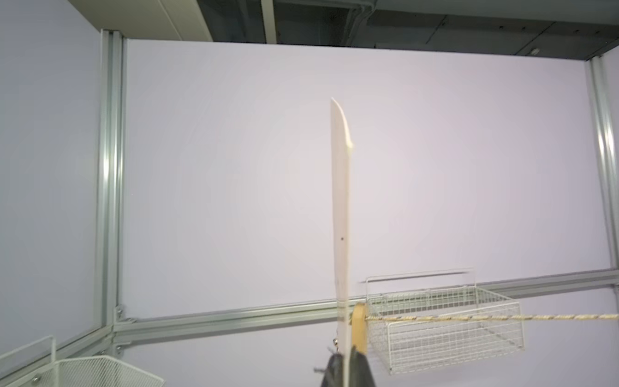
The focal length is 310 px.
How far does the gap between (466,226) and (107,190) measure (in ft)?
2.497

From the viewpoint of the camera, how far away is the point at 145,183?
676 mm

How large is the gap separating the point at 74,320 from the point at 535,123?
1.046 meters

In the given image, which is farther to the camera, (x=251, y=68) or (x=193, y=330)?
(x=251, y=68)

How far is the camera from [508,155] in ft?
2.378

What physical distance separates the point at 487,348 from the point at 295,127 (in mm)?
651

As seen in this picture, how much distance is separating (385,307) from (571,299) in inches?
19.79

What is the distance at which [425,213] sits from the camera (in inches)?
27.50

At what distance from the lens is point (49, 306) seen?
505 mm

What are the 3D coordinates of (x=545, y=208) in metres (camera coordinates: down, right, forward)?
(0.037, 0.604, 0.718)

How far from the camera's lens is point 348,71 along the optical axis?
0.722 m

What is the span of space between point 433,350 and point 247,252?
457 mm

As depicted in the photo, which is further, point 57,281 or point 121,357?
point 121,357

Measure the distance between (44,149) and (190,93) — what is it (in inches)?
10.56

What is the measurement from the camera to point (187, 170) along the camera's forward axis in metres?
0.683

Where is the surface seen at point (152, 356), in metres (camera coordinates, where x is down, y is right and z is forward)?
(0.291, -0.293, 0.641)

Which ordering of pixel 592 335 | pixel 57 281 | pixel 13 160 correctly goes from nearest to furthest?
pixel 13 160 → pixel 57 281 → pixel 592 335

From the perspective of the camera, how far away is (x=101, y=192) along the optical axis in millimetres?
642

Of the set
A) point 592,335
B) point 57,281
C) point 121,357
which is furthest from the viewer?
point 592,335

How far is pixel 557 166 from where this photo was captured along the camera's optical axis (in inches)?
28.79

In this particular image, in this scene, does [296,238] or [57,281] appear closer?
[57,281]

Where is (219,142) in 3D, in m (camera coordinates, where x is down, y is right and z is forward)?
(-0.100, -0.183, 0.692)

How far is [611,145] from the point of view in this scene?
2.385ft
